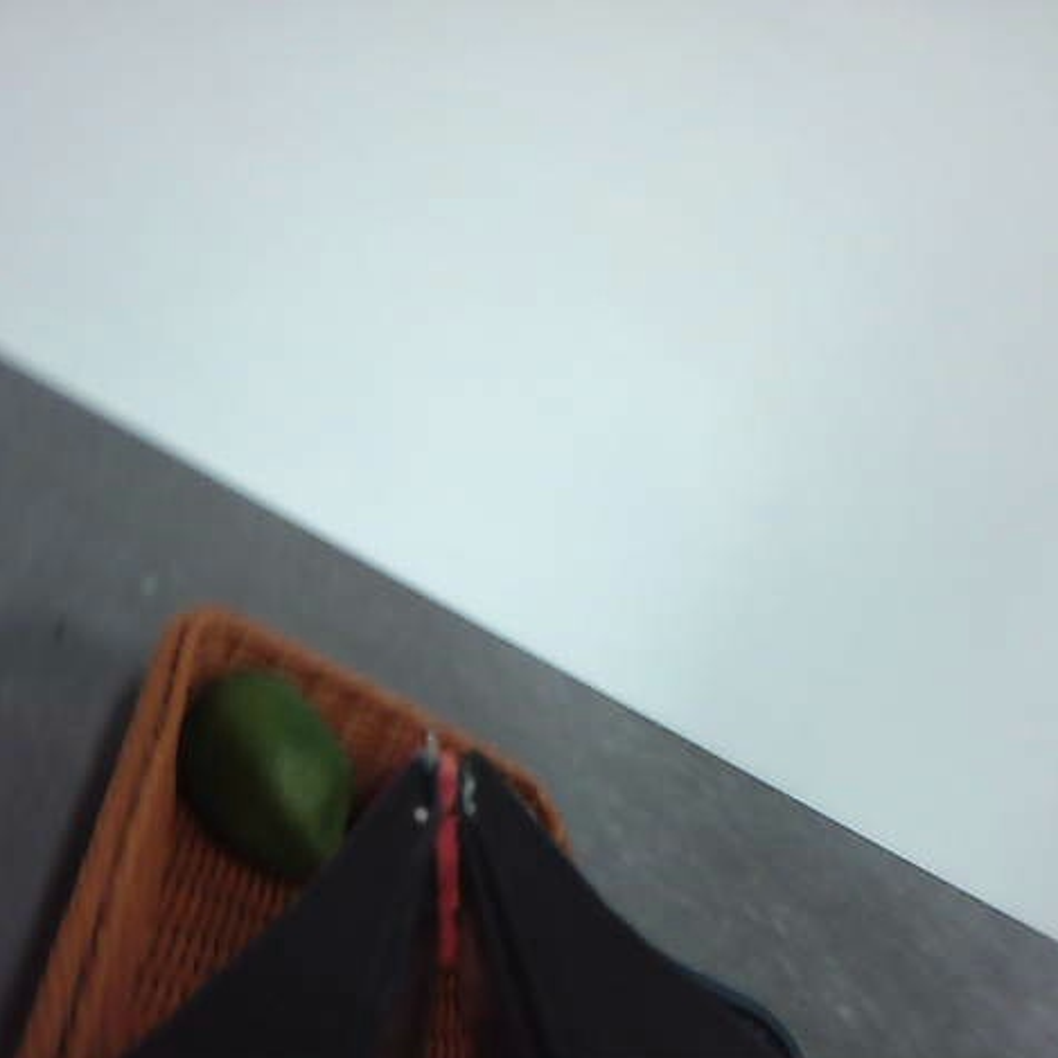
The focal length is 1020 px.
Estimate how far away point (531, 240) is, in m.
0.702
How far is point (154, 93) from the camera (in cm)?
64.1
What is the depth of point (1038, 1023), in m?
0.809
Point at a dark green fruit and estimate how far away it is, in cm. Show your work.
Position in the image: (265, 774)
Opposite edges: (203, 830), (324, 722)
Apparent size = sqrt((324 - 203)**2 + (830 - 722)**2) = 162 px
True size ~ 6.0 cm
Distance = focal length * true size / apparent size = 1020 * 6.0 / 162 = 37.8 cm
